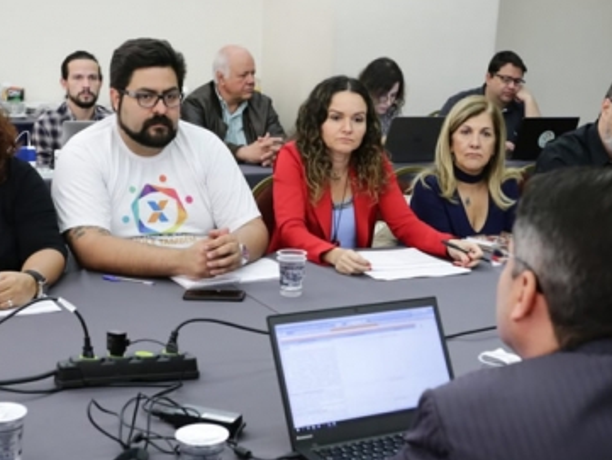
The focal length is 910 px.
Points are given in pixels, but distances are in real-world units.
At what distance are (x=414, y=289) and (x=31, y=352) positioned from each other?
1.17m

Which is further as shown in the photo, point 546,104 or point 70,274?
point 546,104

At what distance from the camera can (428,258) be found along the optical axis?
307cm

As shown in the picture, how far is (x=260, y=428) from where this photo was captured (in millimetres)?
1677

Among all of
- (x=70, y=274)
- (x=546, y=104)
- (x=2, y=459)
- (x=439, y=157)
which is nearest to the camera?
(x=2, y=459)

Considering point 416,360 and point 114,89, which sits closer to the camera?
point 416,360

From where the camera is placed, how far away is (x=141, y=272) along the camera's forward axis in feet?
8.78

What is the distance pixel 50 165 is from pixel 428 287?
2673 millimetres

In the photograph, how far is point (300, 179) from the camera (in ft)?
10.5

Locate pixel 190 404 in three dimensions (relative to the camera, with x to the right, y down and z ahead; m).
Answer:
(-0.22, 0.34, 1.75)

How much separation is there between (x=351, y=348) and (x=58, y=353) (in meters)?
0.73

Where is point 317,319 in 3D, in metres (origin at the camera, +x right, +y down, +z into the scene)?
(0.02, 0.16, 1.64)

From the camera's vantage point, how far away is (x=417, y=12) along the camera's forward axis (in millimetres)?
6341

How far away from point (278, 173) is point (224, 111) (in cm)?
257

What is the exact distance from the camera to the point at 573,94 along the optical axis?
761 cm

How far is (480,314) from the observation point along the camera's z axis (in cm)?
247

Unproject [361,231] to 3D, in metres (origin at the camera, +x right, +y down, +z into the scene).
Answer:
(0.20, 0.01, 3.32)

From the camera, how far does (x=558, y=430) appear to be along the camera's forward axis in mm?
1110

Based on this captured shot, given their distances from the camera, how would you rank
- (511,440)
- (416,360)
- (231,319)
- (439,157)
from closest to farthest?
(511,440) → (416,360) → (231,319) → (439,157)

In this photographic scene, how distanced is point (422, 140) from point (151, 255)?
2.49m

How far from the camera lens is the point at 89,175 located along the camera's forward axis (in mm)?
2899

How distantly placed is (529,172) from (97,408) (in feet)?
9.50

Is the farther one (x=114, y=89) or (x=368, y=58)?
(x=368, y=58)
